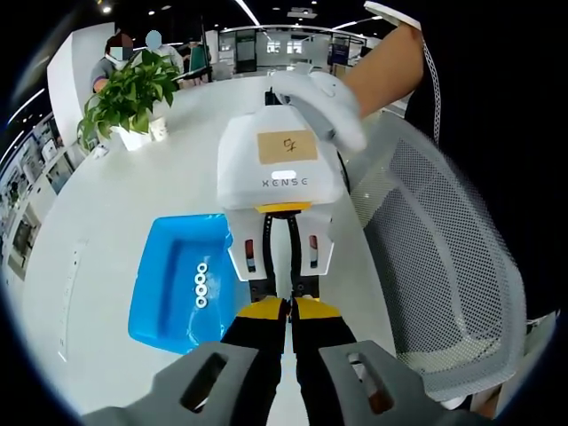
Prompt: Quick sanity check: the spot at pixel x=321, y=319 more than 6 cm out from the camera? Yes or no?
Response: yes

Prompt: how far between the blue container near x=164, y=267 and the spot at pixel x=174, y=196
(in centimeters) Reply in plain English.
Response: Straight-line distance, the blue container near x=164, y=267 to the spot at pixel x=174, y=196: 15.7 cm.

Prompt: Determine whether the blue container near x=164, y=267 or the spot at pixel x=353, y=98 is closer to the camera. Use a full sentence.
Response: Of the blue container near x=164, y=267 and the spot at pixel x=353, y=98, the shallower in depth is the spot at pixel x=353, y=98.

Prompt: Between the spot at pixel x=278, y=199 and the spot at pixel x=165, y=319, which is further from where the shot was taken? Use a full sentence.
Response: Of the spot at pixel x=165, y=319 and the spot at pixel x=278, y=199, the camera is farther from the spot at pixel x=165, y=319.

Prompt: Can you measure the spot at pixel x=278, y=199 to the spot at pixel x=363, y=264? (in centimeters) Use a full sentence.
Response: The Euclidean distance from the spot at pixel x=278, y=199 to the spot at pixel x=363, y=264 measures 20.6 cm.

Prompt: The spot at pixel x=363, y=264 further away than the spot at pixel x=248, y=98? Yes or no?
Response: no

